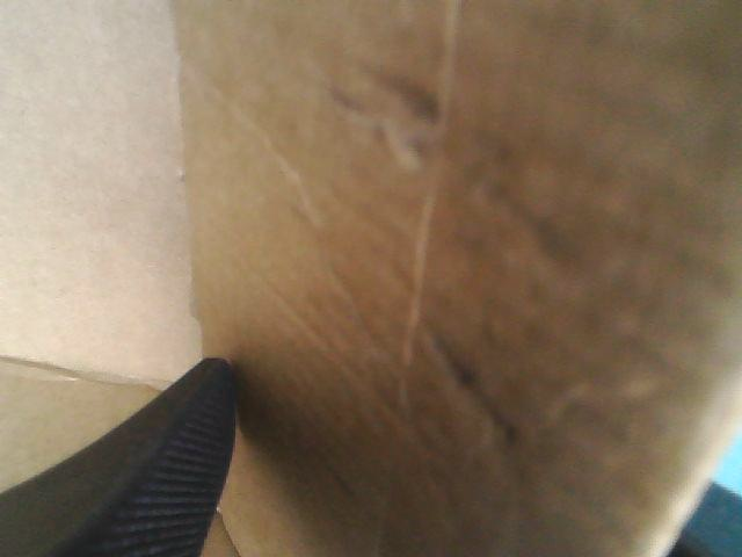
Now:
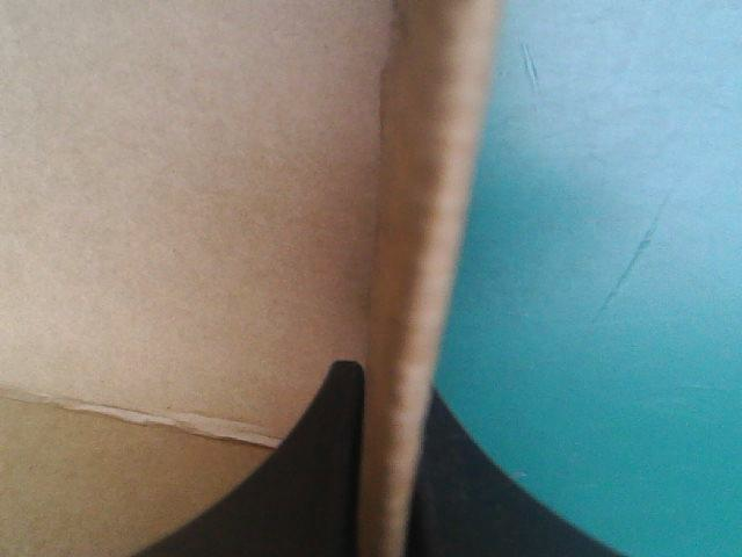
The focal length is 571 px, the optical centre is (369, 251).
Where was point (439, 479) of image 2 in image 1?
on the gripper
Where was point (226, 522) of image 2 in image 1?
on the gripper
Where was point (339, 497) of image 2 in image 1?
on the gripper
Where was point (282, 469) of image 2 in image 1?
on the gripper
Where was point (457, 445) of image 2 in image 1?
on the gripper
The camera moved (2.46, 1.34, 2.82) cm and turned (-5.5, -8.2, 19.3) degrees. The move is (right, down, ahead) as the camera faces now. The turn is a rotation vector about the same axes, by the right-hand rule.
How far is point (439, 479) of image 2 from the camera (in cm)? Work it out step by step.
Match in image 1: it moves with the camera, so can't triangulate
Depth by eye ≈ 7.6 cm
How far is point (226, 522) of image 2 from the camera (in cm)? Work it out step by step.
Match in image 1: it moves with the camera, so can't triangulate
Depth by eye ≈ 6.5 cm
